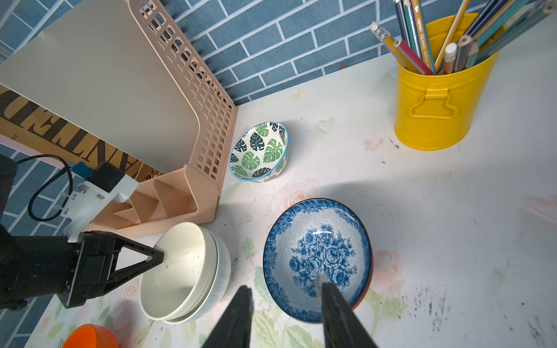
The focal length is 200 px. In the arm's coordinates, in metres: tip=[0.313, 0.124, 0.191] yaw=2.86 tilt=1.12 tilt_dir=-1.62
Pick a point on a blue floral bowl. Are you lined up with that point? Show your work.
Blue floral bowl: pixel (316, 255)
Spot straight below the gripper: (349, 312)
Error right in the image ≈ -0.025 m
Error up in the image ≈ 0.056 m
Image right, in the arm's axes = (cos(yaw), sin(yaw)) = (cos(2.86), sin(2.86)) = (-0.961, 0.278)
Image up, in the arm's axes = (-sin(yaw), cos(yaw)) = (-0.278, -0.961)
Move = error right · image right + error up · image up = -0.025 · (-0.961, 0.278) + 0.056 · (-0.278, -0.961) = (0.008, -0.061) m
Goal = tip + move = (0.313, 0.124) + (0.008, -0.061) = (0.321, 0.063) m
Distance to move = √(0.008² + (-0.061)²) = 0.062 m
Lined up (within 0.02 m)? 0.062 ≥ 0.02, so no
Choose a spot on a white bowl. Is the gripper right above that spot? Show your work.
White bowl: pixel (223, 271)
Spot straight below the gripper: (349, 312)
Error right in the image ≈ -0.150 m
Error up in the image ≈ 0.044 m
Image right, in the arm's axes = (cos(yaw), sin(yaw)) = (cos(2.86), sin(2.86)) = (-0.961, 0.278)
Image up, in the arm's axes = (-sin(yaw), cos(yaw)) = (-0.278, -0.961)
Move = error right · image right + error up · image up = -0.150 · (-0.961, 0.278) + 0.044 · (-0.278, -0.961) = (0.132, -0.084) m
Goal = tip + move = (0.313, 0.124) + (0.132, -0.084) = (0.445, 0.040) m
Distance to move = √(0.132² + (-0.084)²) = 0.156 m
Lined up (within 0.02 m)? 0.156 ≥ 0.02, so no
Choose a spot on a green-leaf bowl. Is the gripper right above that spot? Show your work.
Green-leaf bowl: pixel (259, 151)
Spot straight below the gripper: (349, 312)
Error right in the image ≈ -0.129 m
Error up in the image ≈ 0.269 m
Image right, in the arm's axes = (cos(yaw), sin(yaw)) = (cos(2.86), sin(2.86)) = (-0.961, 0.278)
Image up, in the arm's axes = (-sin(yaw), cos(yaw)) = (-0.278, -0.961)
Move = error right · image right + error up · image up = -0.129 · (-0.961, 0.278) + 0.269 · (-0.278, -0.961) = (0.049, -0.294) m
Goal = tip + move = (0.313, 0.124) + (0.049, -0.294) = (0.362, -0.170) m
Distance to move = √(0.049² + (-0.294)²) = 0.298 m
Lined up (within 0.02 m)? 0.298 ≥ 0.02, so no
